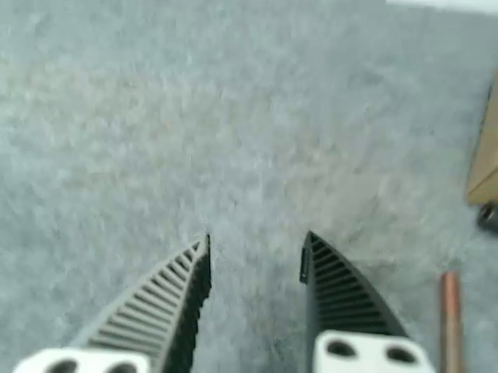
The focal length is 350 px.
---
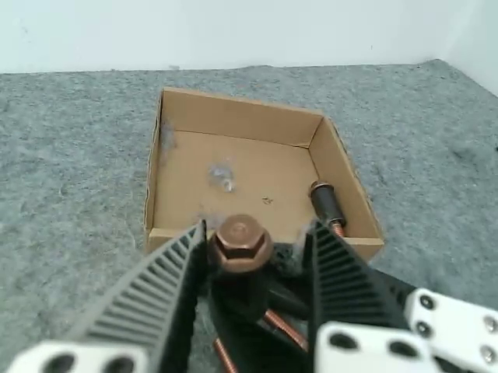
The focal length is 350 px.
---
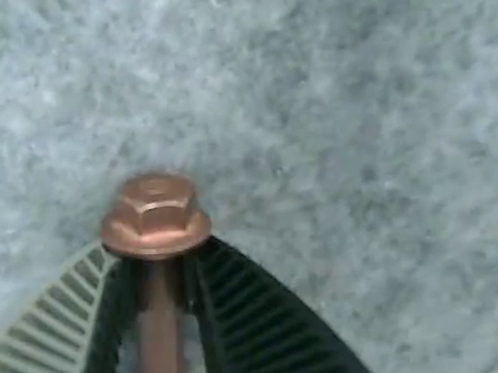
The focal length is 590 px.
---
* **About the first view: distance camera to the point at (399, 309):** 7.6 inches
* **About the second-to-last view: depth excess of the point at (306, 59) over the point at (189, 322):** 20.8 inches
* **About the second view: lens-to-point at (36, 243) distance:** 11.2 inches
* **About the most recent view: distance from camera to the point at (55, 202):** 4.4 inches
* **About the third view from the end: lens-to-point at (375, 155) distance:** 9.4 inches
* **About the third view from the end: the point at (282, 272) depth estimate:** 7.6 inches
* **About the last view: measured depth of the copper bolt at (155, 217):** 4.2 inches
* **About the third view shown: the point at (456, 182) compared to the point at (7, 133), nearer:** the point at (7, 133)
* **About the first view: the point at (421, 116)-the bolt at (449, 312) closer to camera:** the bolt at (449, 312)
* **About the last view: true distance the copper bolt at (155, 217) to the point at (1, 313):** 1.6 inches
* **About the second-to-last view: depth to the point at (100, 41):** 18.6 inches
